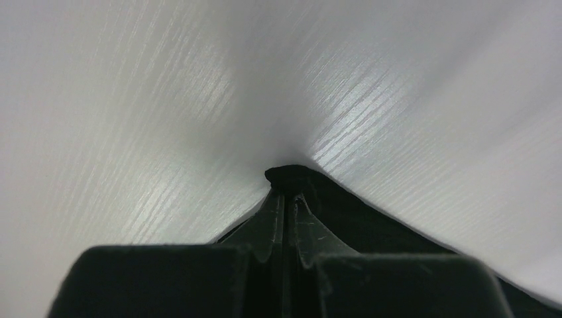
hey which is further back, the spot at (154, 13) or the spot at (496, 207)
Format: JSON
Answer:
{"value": "spot at (496, 207)"}
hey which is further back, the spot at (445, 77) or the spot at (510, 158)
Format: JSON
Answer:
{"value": "spot at (510, 158)"}
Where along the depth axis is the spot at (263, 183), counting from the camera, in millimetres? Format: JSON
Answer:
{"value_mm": 148}
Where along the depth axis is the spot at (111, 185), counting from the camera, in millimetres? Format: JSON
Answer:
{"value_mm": 148}
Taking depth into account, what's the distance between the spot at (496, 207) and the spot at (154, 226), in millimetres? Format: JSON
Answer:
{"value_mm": 195}
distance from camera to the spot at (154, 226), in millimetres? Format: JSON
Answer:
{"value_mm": 166}
